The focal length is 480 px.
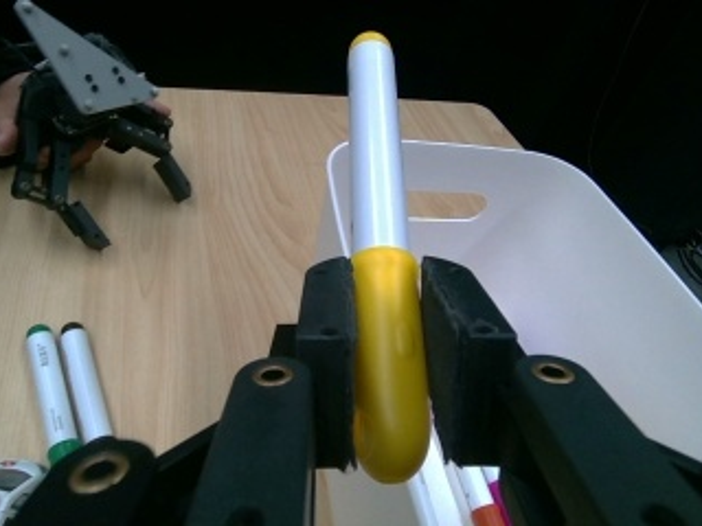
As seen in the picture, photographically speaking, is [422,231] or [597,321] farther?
[422,231]

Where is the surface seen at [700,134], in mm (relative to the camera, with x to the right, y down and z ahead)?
(977, -359, 1332)

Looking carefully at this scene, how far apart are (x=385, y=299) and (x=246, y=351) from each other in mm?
263

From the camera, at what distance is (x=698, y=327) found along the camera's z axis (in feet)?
0.800

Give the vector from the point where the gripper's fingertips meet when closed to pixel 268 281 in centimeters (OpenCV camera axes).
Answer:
(-7.5, 0.9, 27.6)

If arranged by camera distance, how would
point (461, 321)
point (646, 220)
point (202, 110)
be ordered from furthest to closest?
point (646, 220) → point (202, 110) → point (461, 321)

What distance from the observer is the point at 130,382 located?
0.306 m

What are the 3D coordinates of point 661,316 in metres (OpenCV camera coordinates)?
(0.171, 0.030, 0.264)

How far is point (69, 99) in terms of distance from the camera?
0.330 meters

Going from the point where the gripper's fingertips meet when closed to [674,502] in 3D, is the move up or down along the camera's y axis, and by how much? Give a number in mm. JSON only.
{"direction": "down", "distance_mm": 17}

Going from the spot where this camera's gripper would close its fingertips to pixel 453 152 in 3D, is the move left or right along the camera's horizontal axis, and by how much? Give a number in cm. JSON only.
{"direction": "right", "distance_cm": 5.8}

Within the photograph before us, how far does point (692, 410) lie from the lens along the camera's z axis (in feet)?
0.811

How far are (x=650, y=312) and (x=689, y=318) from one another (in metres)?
0.023

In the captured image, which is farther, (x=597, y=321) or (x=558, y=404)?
(x=597, y=321)

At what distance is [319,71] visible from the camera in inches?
42.80

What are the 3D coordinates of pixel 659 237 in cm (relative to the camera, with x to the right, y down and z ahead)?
(104.5, -8.5, 161.8)

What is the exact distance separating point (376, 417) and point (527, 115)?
1.490 meters

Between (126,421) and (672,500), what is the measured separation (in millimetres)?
304

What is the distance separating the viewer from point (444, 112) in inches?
26.12

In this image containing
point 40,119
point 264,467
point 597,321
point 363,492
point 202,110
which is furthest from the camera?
point 202,110

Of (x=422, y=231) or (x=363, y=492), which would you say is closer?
(x=363, y=492)

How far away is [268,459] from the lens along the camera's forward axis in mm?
52

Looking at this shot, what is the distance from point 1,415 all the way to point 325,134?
0.411 metres

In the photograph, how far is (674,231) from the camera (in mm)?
1611

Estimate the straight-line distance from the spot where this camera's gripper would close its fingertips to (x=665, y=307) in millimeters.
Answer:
222

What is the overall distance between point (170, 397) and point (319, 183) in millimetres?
267

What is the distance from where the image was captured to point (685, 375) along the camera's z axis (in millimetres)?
251
